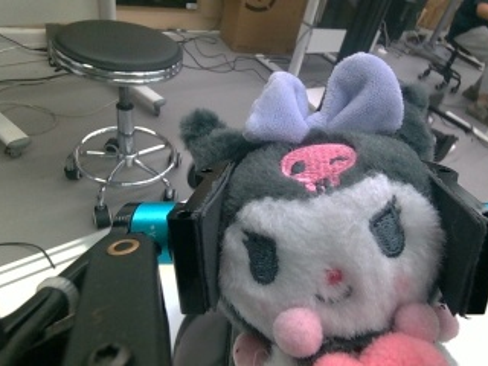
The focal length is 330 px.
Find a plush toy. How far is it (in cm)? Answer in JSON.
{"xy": [331, 240], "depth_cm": 7.9}
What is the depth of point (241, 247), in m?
0.083
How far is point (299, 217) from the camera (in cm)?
8.0
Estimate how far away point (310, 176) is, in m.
0.087
